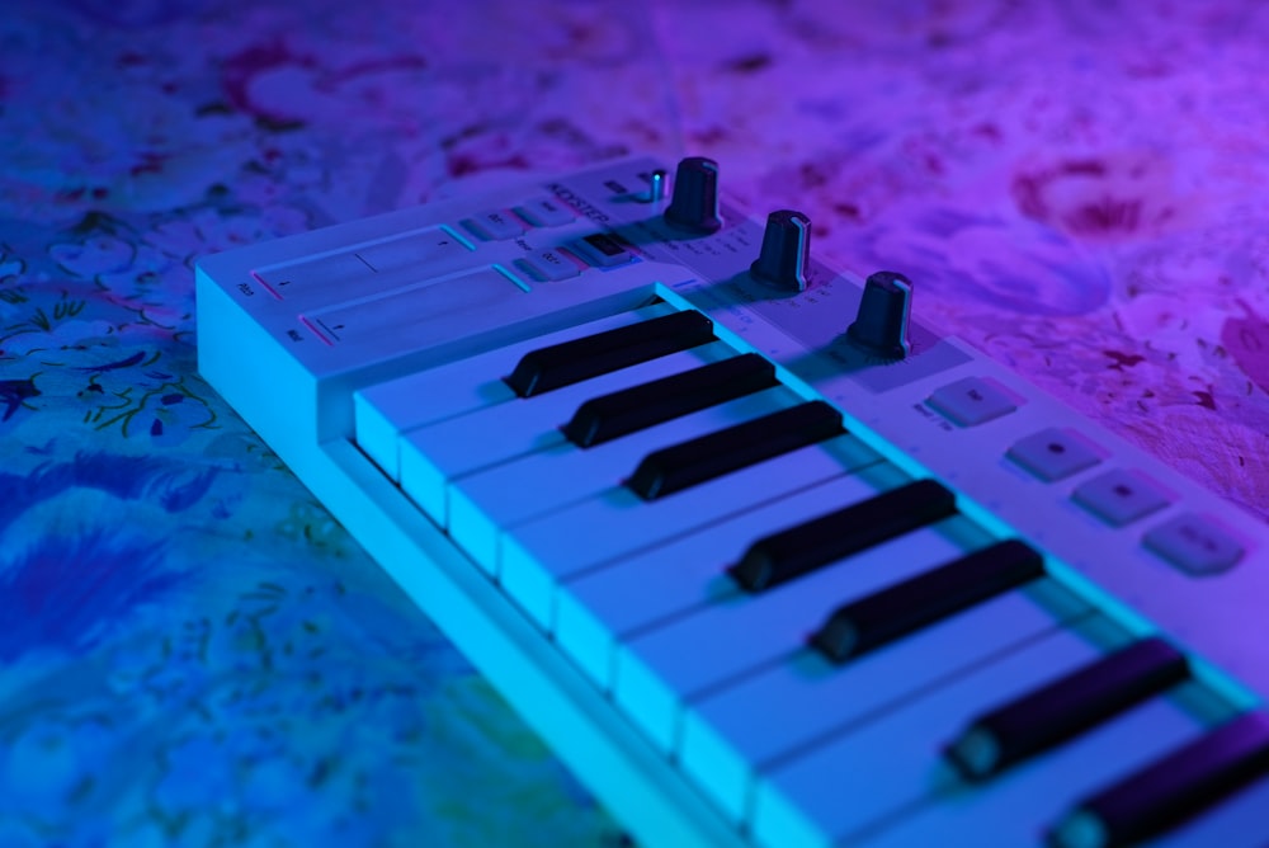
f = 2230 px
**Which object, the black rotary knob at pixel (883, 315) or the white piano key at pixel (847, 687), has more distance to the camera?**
the black rotary knob

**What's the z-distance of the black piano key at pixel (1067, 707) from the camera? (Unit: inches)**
approximately 13.3 inches

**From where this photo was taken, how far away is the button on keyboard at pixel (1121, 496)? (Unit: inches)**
approximately 15.0 inches

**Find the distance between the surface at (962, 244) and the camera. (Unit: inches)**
approximately 21.0 inches

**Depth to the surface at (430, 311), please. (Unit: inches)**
approximately 17.0 inches

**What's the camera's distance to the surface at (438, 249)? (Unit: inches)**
approximately 17.9 inches

